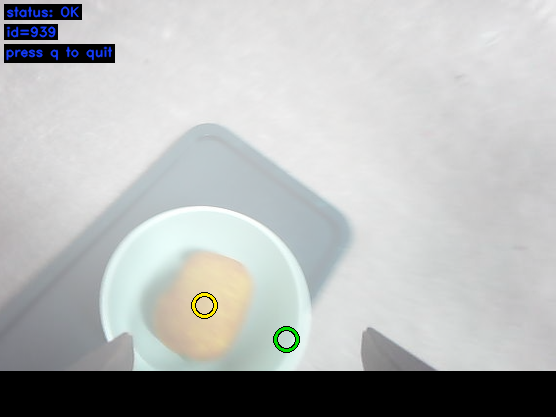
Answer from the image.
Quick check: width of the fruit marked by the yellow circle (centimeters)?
About 5.3 centimeters

